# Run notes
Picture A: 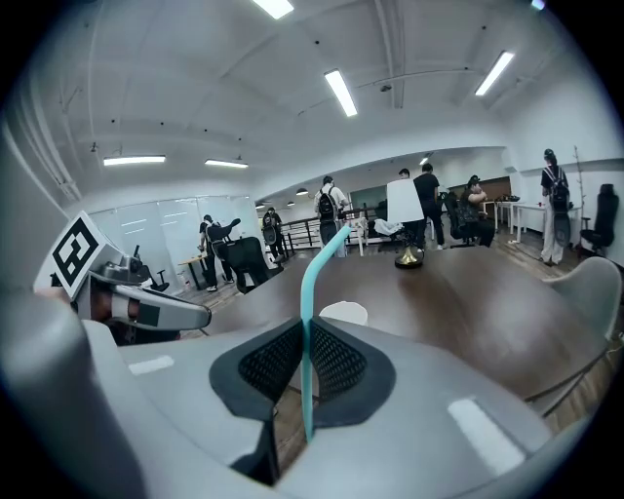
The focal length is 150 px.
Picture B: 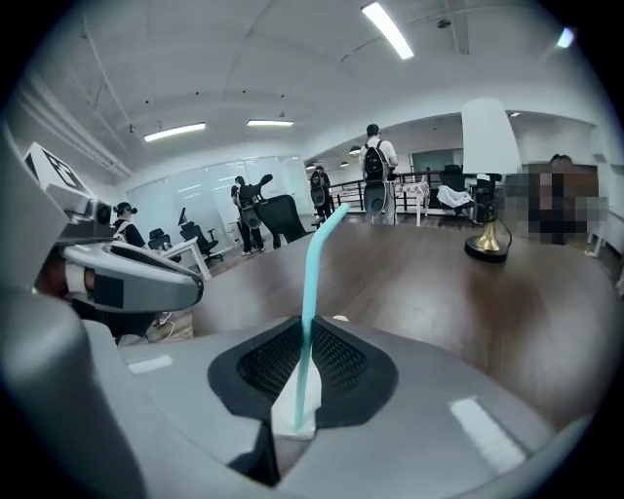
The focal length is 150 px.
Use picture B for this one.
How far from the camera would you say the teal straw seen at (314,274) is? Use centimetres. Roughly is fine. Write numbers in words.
Ten centimetres.
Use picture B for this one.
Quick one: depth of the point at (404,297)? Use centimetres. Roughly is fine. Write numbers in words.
Twenty-three centimetres.
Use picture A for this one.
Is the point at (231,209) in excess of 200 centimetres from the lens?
Yes.
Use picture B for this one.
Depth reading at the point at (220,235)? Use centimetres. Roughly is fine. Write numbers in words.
Three hundred sixty-two centimetres.
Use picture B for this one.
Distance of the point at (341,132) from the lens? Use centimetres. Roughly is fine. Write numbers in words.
Three hundred thirty-two centimetres.
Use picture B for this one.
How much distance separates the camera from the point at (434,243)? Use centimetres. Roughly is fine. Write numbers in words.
Thirty-eight centimetres.
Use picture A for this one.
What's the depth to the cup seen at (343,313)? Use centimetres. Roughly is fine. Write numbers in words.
Twenty-eight centimetres.
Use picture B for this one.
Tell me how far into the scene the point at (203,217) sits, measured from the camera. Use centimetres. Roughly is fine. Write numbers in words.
Three hundred thirty centimetres.
